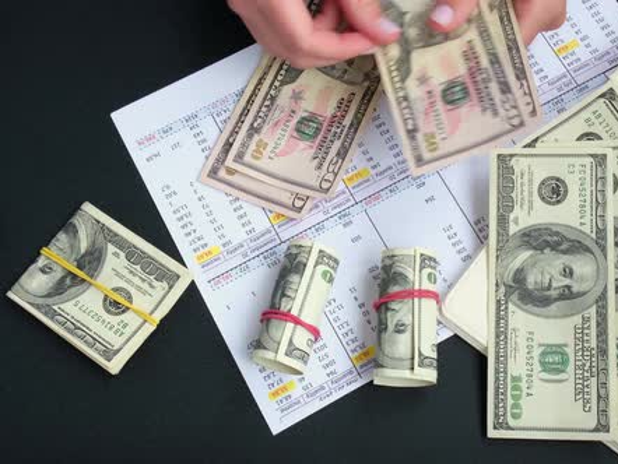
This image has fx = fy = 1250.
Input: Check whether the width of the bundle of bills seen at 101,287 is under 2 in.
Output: Nope
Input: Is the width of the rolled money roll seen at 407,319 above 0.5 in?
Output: Yep
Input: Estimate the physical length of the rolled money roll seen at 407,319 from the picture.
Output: End to end, the rolled money roll seen at 407,319 spans about 2.7 in.
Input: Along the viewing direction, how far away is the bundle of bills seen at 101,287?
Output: The depth at the bundle of bills seen at 101,287 is 25.4 in.
